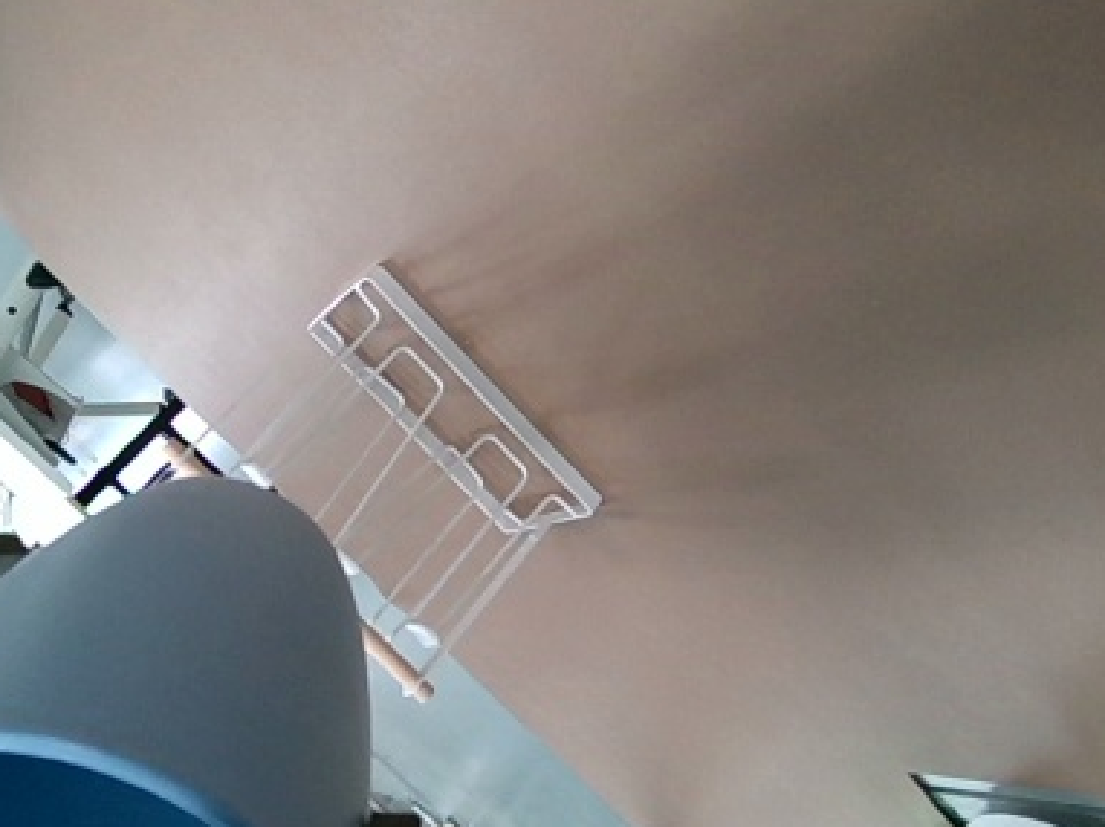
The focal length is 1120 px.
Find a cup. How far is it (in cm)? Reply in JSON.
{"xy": [82, 759], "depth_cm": 11.7}
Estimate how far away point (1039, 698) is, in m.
0.623
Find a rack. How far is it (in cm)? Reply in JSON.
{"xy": [444, 472], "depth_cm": 90.1}
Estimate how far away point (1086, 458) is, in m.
0.477
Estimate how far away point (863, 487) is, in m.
0.589
